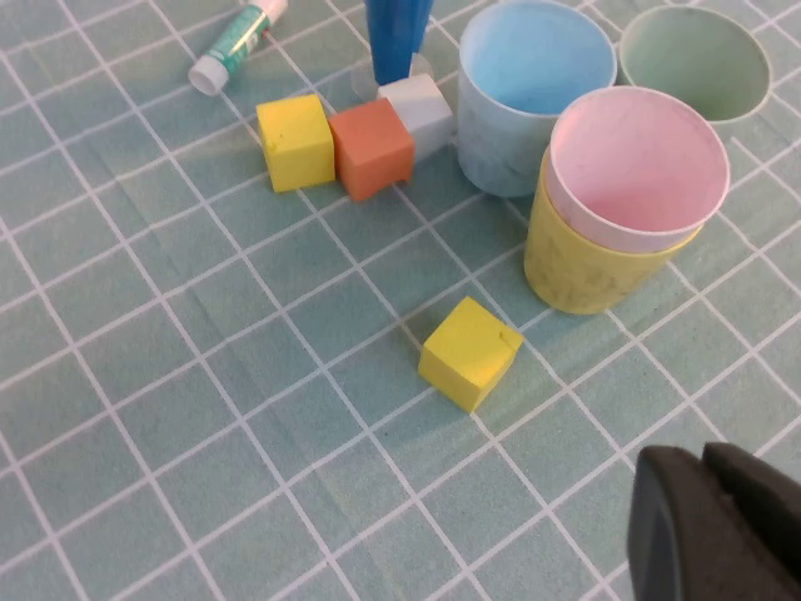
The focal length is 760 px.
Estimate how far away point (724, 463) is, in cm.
10.5
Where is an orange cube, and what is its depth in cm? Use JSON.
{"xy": [373, 144], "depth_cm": 40.6}
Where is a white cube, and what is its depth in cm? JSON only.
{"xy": [416, 97], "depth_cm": 43.1}
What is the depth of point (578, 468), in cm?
37.3
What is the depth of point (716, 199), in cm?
32.7
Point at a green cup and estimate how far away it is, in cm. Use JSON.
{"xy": [688, 53], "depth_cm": 42.9}
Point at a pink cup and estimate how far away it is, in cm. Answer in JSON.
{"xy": [638, 168], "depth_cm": 37.6}
